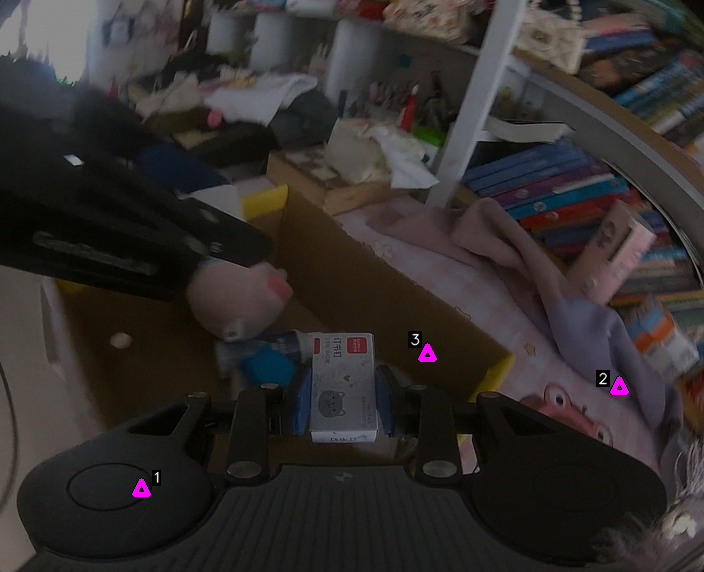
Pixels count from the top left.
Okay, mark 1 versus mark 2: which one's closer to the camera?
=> mark 1
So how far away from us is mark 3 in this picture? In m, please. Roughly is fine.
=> 0.25 m
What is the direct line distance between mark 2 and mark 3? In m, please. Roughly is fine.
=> 0.35 m
